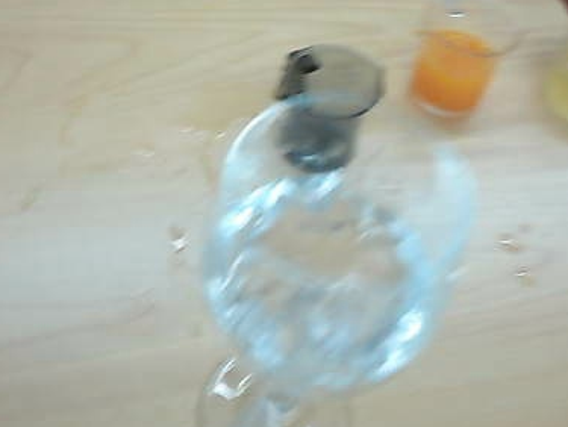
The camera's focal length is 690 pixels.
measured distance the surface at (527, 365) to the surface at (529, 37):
27 cm.
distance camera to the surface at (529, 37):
52 cm.
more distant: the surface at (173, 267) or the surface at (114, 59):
The surface at (114, 59).
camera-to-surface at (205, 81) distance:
46 cm.
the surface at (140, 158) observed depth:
42 cm.
